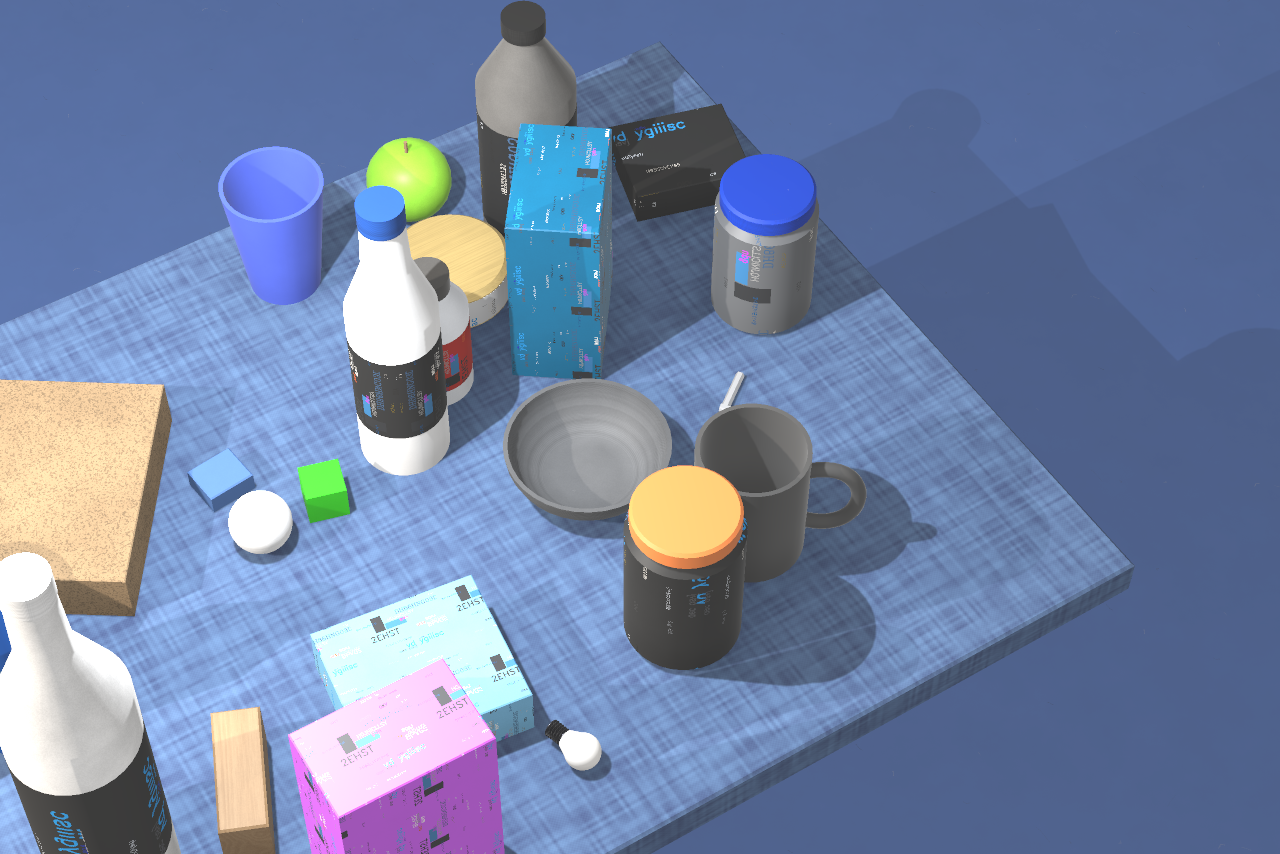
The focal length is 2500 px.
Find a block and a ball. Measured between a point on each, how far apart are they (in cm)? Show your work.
Block: at (221, 479), depth ≈ 164.2 cm
Ball: at (260, 522), depth ≈ 159.4 cm
Difference across the image ≈ 4.2 cm
Depth difference = 164.2 − 159.4 = 4.8 cm
Total distance = √(difference across the image² + depth difference²) = √(4.2² + 4.8²) = 6.4 cm
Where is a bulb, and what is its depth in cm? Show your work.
Pixel: (575, 746)
Edge pixels: (552, 721), (595, 764)
Size in the image = √((595 − 552)² + (764 − 721)²) = 61 px
Actual size ≈ 3.9 cm
Depth = focal length × actual size / size in the image = 2500 × 3.9 / 61 = 159.8 cm
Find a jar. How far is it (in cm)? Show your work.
Pixel: (684, 567)
Edge pixels: (624, 566), (744, 568)
Size in the image = √((744 − 624)² + (568 − 566)²) = 120 px
Actual size ≈ 7.2 cm
Depth = focal length × actual size / size in the image = 2500 × 7.2 / 120 = 150.0 cm
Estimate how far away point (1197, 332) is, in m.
2.55
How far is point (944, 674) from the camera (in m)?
1.58
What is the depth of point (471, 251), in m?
1.74
